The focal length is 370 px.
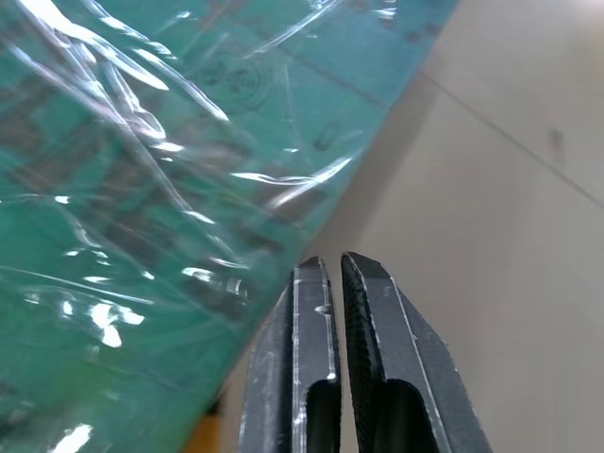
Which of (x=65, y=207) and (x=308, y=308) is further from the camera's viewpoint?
(x=65, y=207)

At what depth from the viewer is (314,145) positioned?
0.408 ft

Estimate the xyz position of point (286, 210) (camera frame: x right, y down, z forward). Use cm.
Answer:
(-0.3, -0.5, 11.4)

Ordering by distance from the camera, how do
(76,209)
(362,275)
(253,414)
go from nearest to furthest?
(253,414) < (362,275) < (76,209)

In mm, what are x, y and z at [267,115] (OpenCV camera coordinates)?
(-10, -37, 124)

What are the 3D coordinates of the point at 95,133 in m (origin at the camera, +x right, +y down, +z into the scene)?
(-0.059, -0.027, 0.109)

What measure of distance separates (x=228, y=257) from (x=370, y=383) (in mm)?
56

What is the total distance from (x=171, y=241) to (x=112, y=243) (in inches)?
0.61

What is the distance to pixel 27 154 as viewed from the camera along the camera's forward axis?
104 millimetres

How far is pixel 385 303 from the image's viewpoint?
74 millimetres

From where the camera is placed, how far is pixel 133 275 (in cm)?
10.0

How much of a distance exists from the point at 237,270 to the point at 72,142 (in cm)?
6.1

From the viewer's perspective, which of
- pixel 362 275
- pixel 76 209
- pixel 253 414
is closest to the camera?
pixel 253 414

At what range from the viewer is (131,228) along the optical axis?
0.341 feet

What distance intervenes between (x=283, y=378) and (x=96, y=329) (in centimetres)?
5.8

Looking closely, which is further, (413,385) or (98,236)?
(98,236)

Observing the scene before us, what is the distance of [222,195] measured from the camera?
11.1 cm

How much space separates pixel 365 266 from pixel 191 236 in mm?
51

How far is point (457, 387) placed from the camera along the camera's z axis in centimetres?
6.2

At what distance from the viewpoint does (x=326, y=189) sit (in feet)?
0.41

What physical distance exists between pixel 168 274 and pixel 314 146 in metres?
0.06

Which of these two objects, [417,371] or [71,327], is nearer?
[417,371]

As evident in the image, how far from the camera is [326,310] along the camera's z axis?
7.4cm
